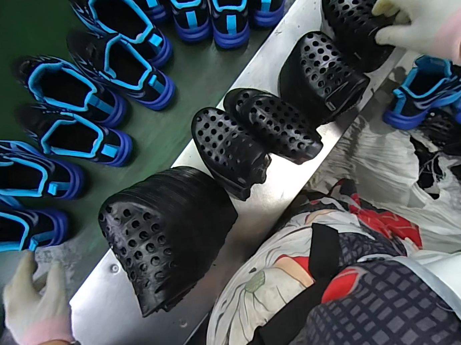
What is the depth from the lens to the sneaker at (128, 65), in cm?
47.4
